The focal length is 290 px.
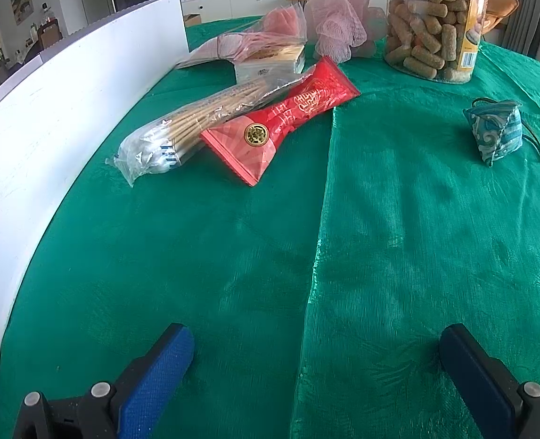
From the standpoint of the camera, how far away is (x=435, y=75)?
0.236m

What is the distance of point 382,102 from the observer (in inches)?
8.41

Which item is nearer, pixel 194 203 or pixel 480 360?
pixel 480 360

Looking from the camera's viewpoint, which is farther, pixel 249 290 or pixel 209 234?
pixel 209 234

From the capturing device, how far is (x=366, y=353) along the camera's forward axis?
0.100 m

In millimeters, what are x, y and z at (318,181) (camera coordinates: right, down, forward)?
(27, -21, 162)

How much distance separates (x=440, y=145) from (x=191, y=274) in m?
0.178

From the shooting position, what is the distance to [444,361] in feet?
0.288

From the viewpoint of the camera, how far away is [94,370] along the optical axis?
0.108 meters

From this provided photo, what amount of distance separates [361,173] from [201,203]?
0.306 ft

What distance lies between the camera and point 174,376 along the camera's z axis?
91 mm

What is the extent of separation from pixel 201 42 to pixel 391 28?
11.46 inches

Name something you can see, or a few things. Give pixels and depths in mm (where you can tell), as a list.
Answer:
- small blue patterned fabric pouch (494, 131): 145 mm
- white box (268, 62): 230 mm
- white board (4, 165)
- red snack packet (282, 120): 171 mm
- pink mesh puff (337, 26)

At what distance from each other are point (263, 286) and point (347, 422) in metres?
0.067

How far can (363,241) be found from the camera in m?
0.133

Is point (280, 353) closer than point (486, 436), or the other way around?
point (486, 436)

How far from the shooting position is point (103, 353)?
113 millimetres

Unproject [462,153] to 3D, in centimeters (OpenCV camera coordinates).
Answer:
(13.2, -4.9, 16.6)
